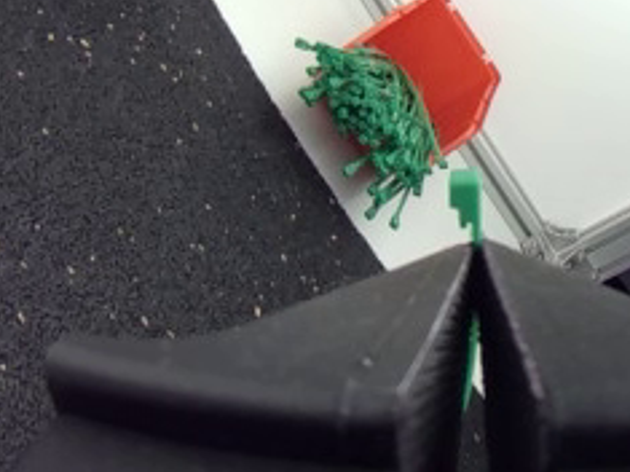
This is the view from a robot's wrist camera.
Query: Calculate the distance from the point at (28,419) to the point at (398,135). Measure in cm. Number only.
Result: 36.7
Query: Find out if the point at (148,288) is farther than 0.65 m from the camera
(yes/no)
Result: no
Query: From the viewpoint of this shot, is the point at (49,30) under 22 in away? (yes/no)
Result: yes
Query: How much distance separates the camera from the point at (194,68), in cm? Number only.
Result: 46.7
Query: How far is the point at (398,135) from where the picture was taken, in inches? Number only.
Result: 19.9
